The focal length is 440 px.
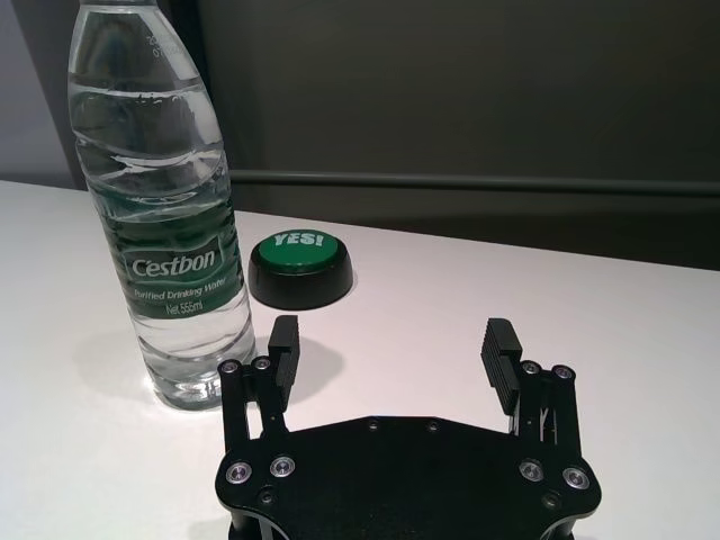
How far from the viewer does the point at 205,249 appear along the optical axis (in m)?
0.212

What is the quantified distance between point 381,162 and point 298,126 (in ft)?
0.561

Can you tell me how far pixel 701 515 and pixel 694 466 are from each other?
30 mm

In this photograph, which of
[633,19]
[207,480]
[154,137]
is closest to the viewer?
[154,137]

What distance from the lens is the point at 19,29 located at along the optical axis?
0.522 meters

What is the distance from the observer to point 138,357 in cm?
31.0

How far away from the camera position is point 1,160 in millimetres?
623

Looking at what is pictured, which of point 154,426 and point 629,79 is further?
point 629,79

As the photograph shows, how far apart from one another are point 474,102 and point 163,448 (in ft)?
2.343

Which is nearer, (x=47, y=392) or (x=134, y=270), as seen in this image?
(x=134, y=270)

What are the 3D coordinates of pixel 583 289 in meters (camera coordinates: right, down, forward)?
(0.187, 0.013, 0.374)

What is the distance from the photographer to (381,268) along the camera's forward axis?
0.409 metres

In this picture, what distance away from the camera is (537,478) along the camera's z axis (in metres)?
0.103

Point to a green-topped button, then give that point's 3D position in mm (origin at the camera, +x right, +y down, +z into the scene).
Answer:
(302,270), at (-46, -3, 336)

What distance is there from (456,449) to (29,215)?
0.604 m

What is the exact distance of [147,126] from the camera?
0.173 m

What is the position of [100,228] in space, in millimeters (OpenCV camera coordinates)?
(-293, -51, 492)

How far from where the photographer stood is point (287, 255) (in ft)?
1.155
